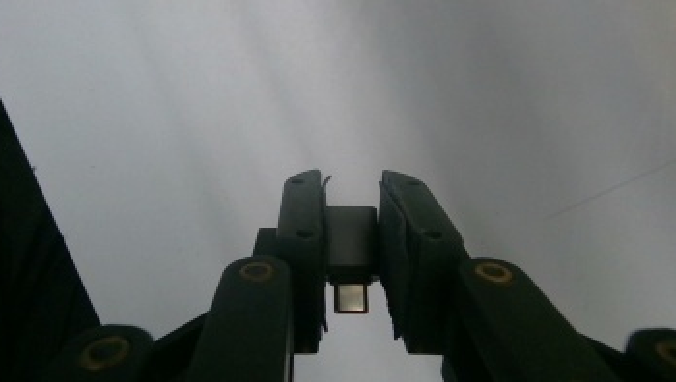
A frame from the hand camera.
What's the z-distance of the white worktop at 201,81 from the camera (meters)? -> Somewhere near 0.197 meters.
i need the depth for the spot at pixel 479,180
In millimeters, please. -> About 194 millimeters from the camera.
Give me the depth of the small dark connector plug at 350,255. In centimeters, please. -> It's roughly 9.0 centimeters from the lens.
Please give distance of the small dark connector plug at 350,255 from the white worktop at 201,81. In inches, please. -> ~5.6 inches
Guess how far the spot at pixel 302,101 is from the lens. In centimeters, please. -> Roughly 19.6 centimeters from the viewpoint.
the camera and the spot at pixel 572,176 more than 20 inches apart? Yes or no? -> No
